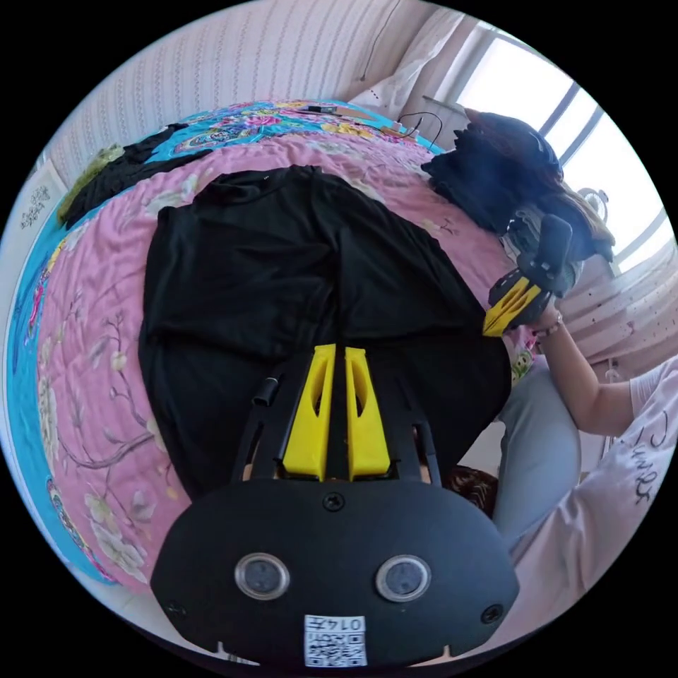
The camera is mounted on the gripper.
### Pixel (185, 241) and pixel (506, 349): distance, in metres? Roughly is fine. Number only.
0.63

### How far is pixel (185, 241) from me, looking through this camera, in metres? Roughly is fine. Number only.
0.24

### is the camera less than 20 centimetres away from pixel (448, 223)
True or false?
false

